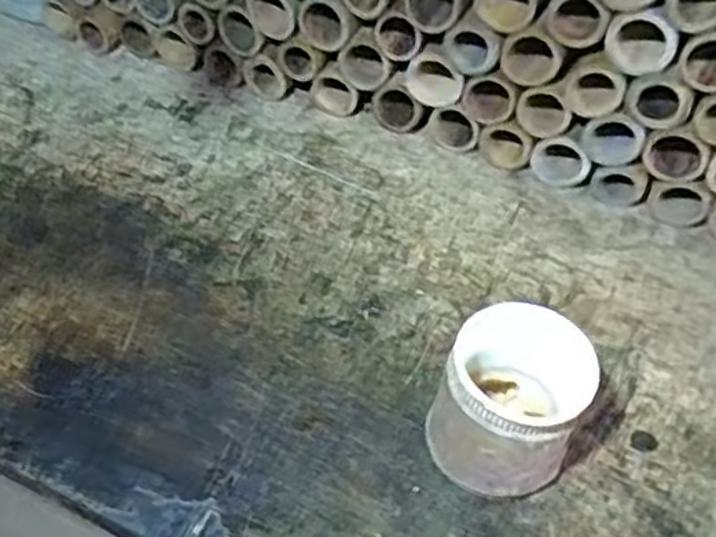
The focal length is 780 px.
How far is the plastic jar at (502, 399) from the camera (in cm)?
57.1
